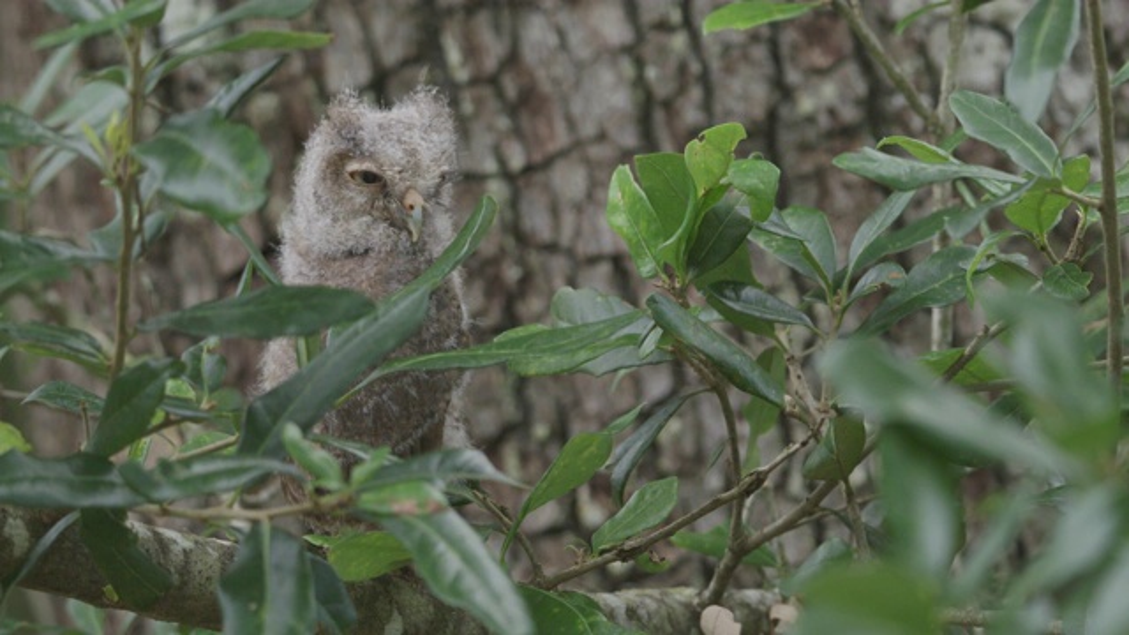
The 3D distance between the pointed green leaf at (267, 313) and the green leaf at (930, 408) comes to 30.3 cm.
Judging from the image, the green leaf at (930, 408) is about 9.3 cm long.
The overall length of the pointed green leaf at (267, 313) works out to 9.7 cm.
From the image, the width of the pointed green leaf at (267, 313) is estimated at 2.1 cm.
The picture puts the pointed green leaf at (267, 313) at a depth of 90.1 cm.
